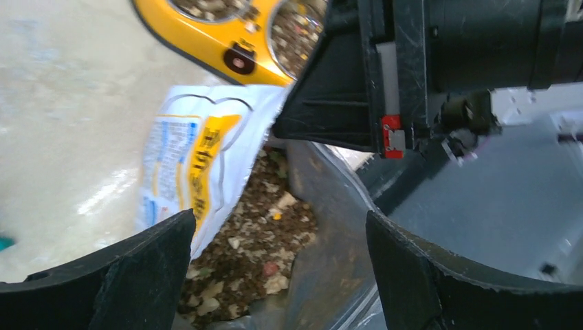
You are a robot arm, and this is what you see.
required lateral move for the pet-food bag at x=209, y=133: left
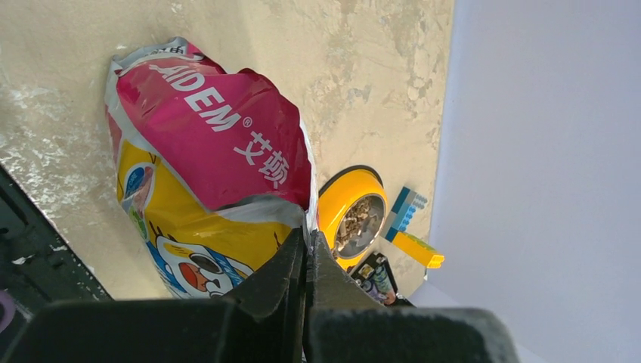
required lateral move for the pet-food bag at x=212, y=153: left
